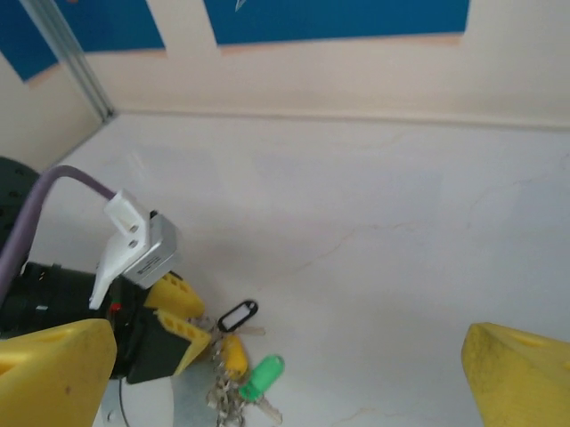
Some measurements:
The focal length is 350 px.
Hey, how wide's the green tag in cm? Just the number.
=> 2.2
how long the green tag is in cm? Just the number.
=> 4.8
